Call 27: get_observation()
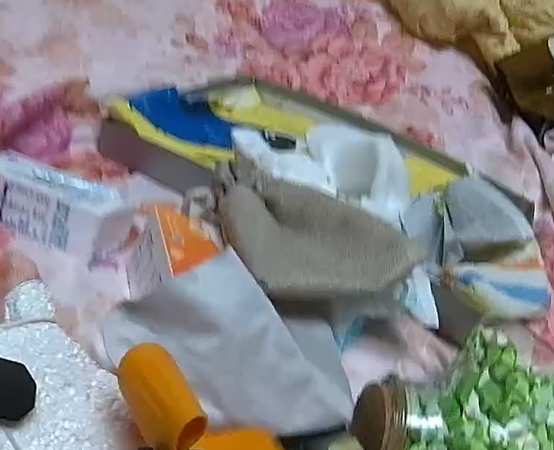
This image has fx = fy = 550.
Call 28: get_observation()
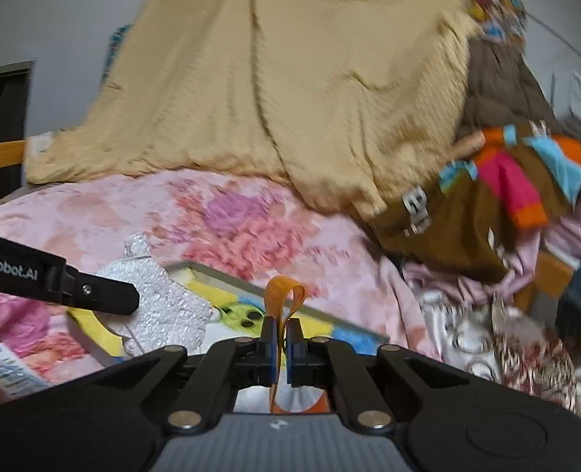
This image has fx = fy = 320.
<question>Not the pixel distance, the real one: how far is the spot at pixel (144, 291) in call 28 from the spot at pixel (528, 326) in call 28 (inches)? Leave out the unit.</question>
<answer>19.3</answer>
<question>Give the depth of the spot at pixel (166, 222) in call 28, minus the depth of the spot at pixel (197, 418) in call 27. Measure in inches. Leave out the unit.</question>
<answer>19.8</answer>
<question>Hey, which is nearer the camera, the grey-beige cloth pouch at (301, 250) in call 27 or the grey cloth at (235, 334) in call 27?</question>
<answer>grey cloth</answer>
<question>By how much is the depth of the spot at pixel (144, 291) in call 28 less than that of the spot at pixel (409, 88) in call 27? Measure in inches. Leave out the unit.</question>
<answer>22.7</answer>
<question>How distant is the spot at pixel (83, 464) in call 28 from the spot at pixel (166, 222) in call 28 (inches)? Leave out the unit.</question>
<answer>25.4</answer>
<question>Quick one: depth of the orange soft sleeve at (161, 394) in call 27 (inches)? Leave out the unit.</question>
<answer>5.4</answer>
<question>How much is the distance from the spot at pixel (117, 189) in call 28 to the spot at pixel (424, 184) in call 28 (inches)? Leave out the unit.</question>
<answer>27.4</answer>
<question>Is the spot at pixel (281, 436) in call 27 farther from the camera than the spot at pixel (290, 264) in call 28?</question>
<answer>no</answer>
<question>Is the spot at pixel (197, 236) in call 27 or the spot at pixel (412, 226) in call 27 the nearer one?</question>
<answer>spot at pixel (197, 236) in call 27</answer>
